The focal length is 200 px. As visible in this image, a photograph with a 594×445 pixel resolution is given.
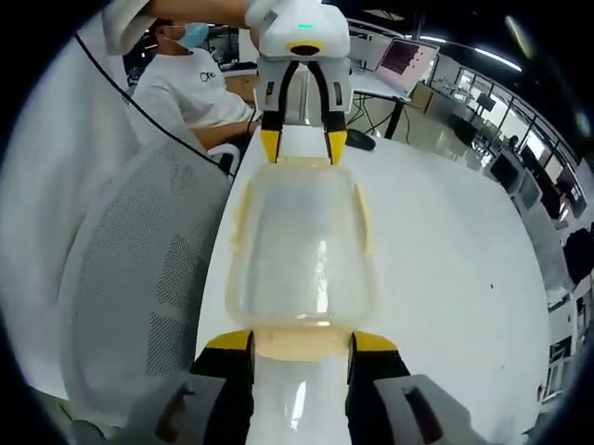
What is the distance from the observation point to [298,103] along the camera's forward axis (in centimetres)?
164.3

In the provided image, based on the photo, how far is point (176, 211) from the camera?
255 millimetres

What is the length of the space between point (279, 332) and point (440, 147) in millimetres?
3450

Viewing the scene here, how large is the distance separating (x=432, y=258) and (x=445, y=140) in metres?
3.797

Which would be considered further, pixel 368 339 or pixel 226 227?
pixel 226 227

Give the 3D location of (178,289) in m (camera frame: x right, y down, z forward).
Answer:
(-0.175, 0.078, 0.241)

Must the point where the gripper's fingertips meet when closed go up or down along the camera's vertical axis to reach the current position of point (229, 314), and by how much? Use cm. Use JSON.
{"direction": "down", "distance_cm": 4.5}

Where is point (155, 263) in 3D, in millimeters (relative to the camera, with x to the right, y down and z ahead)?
(-192, 37, 211)

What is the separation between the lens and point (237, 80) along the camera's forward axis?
1206 mm

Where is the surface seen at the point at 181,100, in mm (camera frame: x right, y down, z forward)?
(-386, -452, 444)

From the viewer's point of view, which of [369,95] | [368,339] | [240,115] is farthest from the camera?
[240,115]

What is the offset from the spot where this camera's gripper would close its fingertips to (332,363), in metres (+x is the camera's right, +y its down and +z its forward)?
(0.034, 0.111, 0.085)

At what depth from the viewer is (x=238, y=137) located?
583 millimetres

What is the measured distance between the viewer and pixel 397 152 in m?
0.493

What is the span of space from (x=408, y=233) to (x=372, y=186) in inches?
5.03

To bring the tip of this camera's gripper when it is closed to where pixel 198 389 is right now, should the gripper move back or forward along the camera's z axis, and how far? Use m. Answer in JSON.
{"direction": "back", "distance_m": 0.080}

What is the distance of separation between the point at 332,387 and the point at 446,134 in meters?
4.527

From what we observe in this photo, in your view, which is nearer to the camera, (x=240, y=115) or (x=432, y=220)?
(x=432, y=220)

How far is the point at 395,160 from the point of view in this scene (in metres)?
0.464

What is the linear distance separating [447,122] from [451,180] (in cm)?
466.8

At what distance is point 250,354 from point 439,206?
499mm

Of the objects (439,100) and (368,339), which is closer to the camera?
(368,339)

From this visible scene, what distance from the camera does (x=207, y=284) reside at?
0.845 ft

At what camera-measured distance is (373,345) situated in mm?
89

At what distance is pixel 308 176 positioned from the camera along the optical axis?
24.3 cm

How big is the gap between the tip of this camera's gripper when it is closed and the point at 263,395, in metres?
0.166

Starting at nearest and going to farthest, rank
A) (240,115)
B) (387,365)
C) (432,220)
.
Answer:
(387,365) < (432,220) < (240,115)
